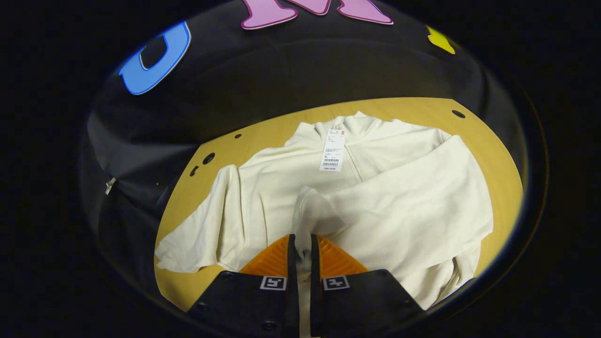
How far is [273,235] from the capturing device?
197 mm

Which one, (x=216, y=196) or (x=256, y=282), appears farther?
(x=216, y=196)

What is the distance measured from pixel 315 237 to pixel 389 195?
12.0cm

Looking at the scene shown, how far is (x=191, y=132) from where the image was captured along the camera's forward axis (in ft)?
1.37

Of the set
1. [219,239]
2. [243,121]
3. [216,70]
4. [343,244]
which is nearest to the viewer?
[343,244]

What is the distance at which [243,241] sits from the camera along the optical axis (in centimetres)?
19.8

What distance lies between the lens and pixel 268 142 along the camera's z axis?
0.37m

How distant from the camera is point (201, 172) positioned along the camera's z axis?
0.37 metres

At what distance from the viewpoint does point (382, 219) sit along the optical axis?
0.16 m

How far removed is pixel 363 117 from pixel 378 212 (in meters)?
0.27

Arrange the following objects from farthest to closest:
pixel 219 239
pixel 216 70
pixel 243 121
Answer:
pixel 243 121
pixel 216 70
pixel 219 239

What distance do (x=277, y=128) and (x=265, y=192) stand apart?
0.24 meters

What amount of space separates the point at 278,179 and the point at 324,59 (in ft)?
1.12

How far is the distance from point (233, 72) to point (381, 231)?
46.1cm

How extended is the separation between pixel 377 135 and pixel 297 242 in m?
0.26

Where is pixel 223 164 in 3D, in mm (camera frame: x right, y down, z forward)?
(-208, -26, 363)

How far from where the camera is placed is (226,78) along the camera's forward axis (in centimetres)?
27.5

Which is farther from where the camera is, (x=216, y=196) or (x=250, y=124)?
(x=250, y=124)

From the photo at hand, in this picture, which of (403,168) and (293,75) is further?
(293,75)

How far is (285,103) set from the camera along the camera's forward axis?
0.40 m

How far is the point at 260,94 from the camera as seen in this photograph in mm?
354

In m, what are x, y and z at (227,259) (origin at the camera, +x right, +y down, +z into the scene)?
(-0.119, 0.157, 0.181)

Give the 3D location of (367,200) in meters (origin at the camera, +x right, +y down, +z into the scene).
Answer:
(0.088, 0.042, 0.184)
